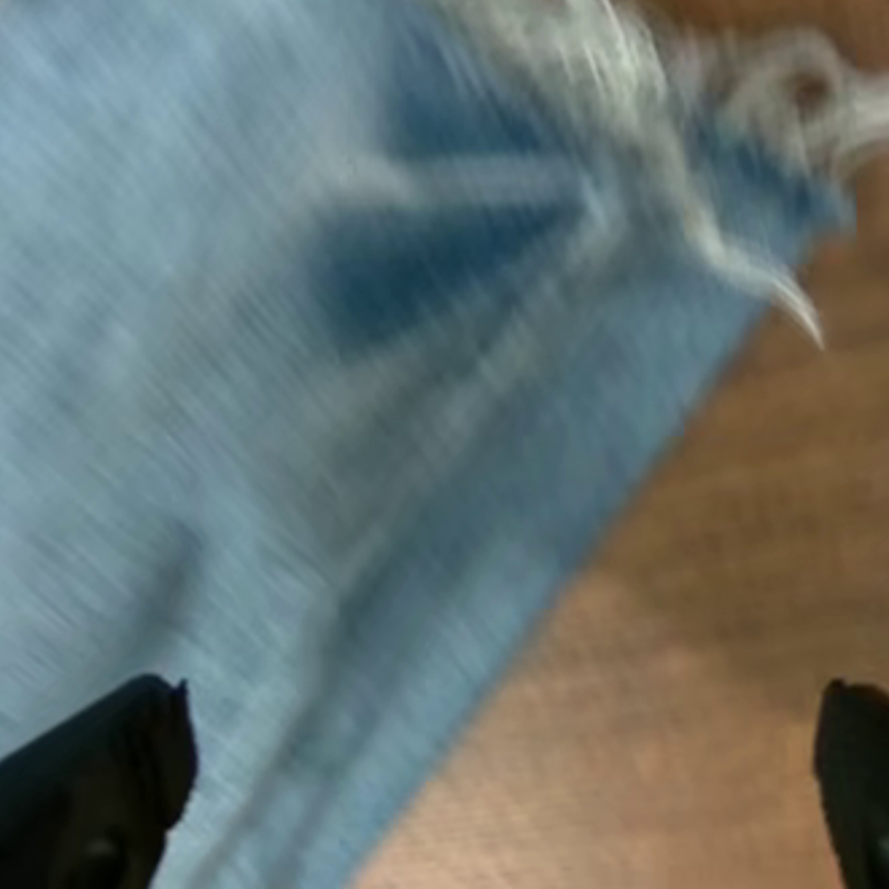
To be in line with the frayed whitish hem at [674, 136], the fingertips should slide 2.4 cm to the right.
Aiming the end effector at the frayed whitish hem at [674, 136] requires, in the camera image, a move up.
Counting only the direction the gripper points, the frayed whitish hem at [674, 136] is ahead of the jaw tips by 5.7 cm.
